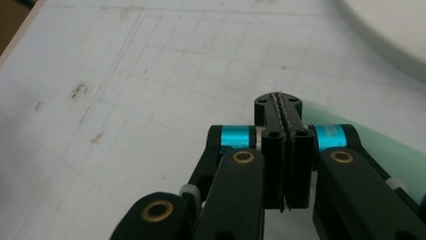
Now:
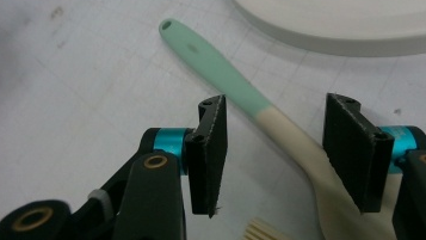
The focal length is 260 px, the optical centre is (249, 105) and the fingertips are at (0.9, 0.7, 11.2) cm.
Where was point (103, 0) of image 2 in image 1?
[145, 70]
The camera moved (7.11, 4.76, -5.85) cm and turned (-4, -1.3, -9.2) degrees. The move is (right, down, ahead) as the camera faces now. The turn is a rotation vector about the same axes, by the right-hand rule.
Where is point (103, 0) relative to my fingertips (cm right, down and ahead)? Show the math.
Match in image 1: (145, 70)
Lens distortion: small
With the camera's turn undone = (145, 70) rotated by (4, 1.3, 9.2) degrees = (159, 36)
Shift in x = 159 − 103 = 56 px
Pixels from centre = 159 − 249 = -90 px
Depth = (focal length × move right − pixels from centre × move ahead) ÷ shift = (260 × 7.11 − (-90) × (-5.85)) ÷ 56 = (1848.6 − 526.5) ÷ 56 = 1322.1 ÷ 56 = 23.6 cm
Right of the camera ≈ -13.4 cm
Down from the camera ≈ -9.6 cm
From the fingertips = (right, down, depth) − fingertips = (-13.4, -9.6, 23.6) − (0.9, 0.7, 11.2) = (-14.3, -10.3, 12.4) cm
Is that point where the fingertips would close? no
